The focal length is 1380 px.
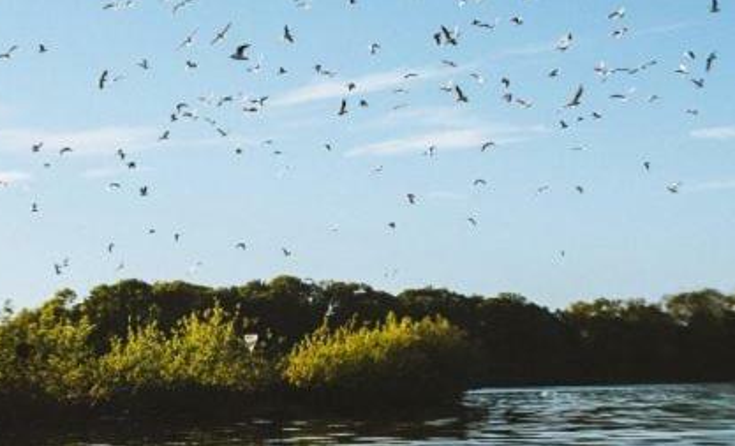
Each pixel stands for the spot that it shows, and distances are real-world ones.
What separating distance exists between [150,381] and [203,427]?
5.58 meters

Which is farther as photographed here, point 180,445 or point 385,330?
point 385,330

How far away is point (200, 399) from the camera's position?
52127 millimetres

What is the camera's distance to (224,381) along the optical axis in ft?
173

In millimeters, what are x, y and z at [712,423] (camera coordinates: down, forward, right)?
(6691, 46065, 11440)

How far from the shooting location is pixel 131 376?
49.6 m

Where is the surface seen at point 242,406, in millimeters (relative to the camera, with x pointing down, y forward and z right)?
(7293, 54327, -4974)

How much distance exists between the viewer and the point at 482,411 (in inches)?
2322

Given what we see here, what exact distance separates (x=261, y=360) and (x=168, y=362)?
6.35 m

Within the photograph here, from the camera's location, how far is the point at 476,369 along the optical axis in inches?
2748

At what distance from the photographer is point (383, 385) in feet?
200

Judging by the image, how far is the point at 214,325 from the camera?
179 ft

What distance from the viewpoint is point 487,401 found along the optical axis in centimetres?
7530

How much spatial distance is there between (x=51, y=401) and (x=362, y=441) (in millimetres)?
15951

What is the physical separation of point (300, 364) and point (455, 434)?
1945 cm

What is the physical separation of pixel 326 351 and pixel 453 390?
36.9 feet

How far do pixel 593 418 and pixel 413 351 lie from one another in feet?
45.0

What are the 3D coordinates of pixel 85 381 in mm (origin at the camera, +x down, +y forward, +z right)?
(5723, 49084, -10168)

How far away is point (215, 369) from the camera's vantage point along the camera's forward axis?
173 feet
